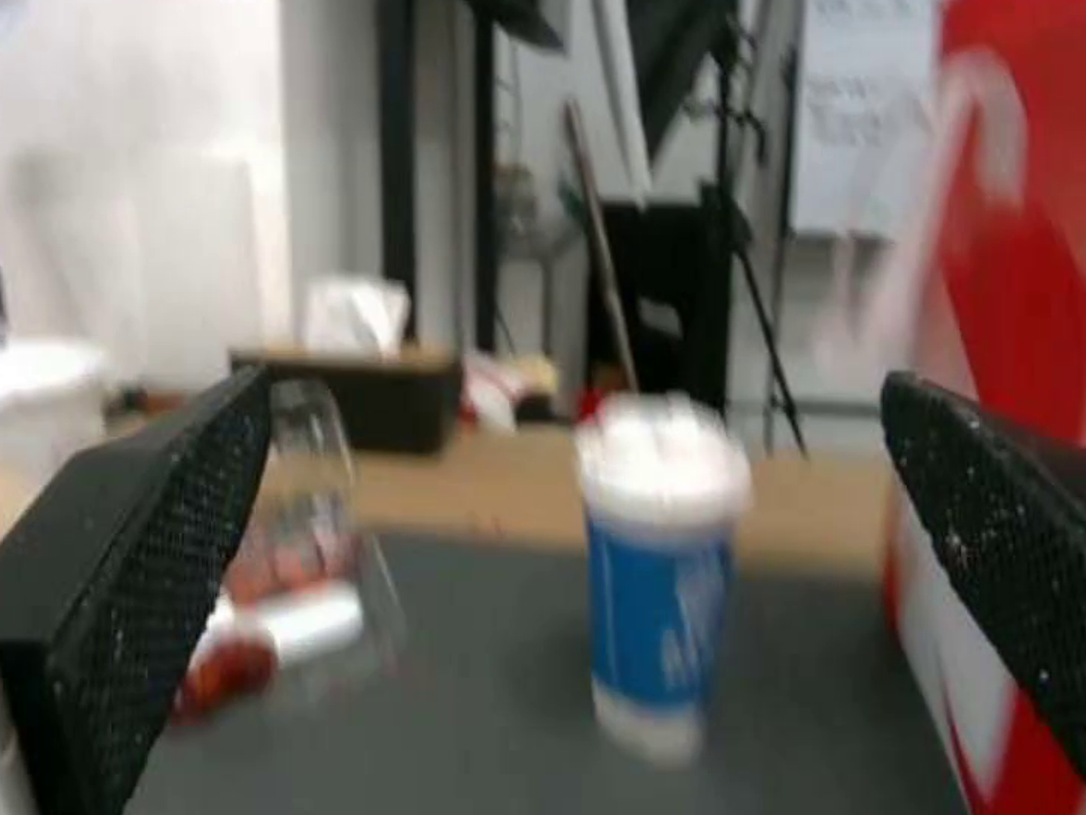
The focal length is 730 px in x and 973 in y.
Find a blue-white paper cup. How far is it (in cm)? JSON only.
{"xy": [661, 467], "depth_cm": 37.0}
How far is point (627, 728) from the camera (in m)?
0.397
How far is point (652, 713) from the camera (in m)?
0.387
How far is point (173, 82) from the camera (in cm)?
86.1
